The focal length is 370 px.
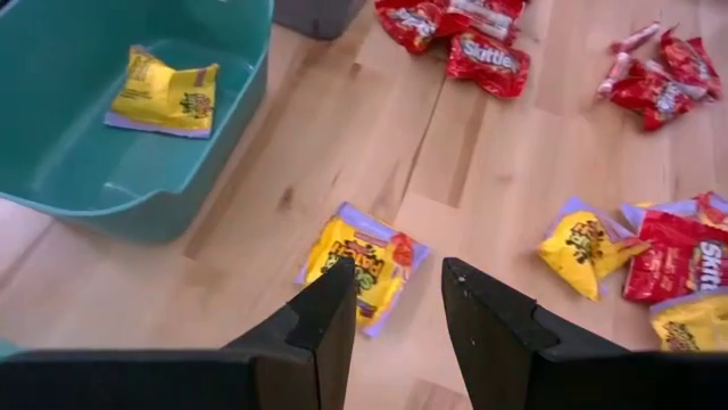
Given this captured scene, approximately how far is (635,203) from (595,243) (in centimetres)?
8.1

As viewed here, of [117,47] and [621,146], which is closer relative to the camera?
[117,47]

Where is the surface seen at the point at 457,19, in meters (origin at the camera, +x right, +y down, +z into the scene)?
(0.087, -0.181, 0.351)

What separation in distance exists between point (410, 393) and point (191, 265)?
16.8cm

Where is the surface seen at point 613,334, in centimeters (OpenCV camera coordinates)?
(17.8, 9.1, 26.4)

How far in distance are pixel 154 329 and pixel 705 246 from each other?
390 mm

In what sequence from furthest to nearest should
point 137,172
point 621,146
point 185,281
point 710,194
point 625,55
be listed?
point 625,55
point 621,146
point 710,194
point 137,172
point 185,281

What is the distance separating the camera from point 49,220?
0.25 meters

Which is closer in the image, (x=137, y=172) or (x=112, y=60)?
(x=137, y=172)

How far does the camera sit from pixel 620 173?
326 millimetres

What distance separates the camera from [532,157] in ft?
1.06

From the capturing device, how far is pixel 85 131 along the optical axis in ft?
0.92

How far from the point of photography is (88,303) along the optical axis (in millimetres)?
234

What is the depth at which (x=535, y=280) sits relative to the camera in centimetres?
27.4

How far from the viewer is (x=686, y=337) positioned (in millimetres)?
252

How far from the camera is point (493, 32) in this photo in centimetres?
35.3

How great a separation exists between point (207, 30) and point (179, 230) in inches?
6.92

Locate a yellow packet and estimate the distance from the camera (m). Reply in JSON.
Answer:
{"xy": [165, 93], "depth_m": 0.275}
